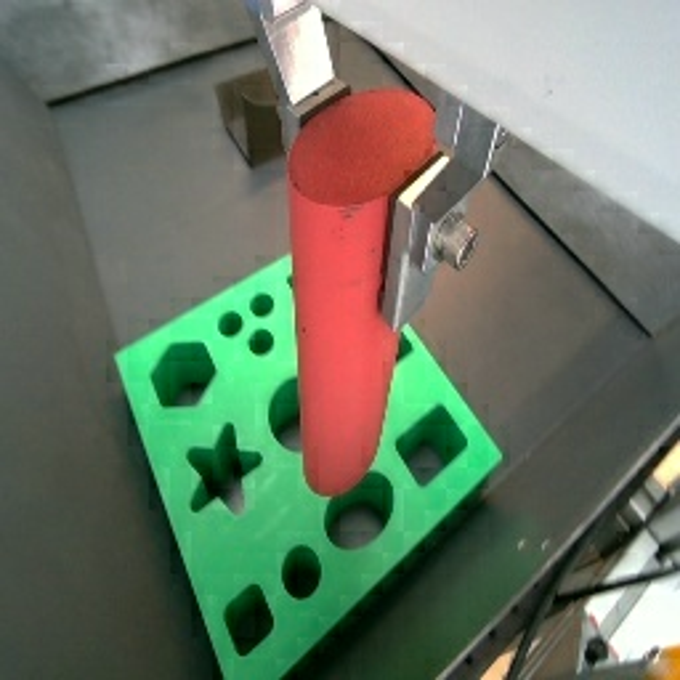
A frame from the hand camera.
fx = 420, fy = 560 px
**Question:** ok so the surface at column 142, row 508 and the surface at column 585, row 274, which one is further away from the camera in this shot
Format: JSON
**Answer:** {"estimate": "surface at column 585, row 274"}

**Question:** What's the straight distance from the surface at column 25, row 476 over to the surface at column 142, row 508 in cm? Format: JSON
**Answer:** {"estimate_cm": 8.1}

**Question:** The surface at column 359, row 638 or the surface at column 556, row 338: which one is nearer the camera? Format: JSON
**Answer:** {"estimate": "surface at column 359, row 638"}

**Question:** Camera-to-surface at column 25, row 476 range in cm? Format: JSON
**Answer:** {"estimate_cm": 26.6}

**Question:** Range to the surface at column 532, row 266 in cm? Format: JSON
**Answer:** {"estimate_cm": 49.2}

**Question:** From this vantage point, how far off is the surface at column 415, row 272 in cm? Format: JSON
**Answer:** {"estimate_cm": 12.9}

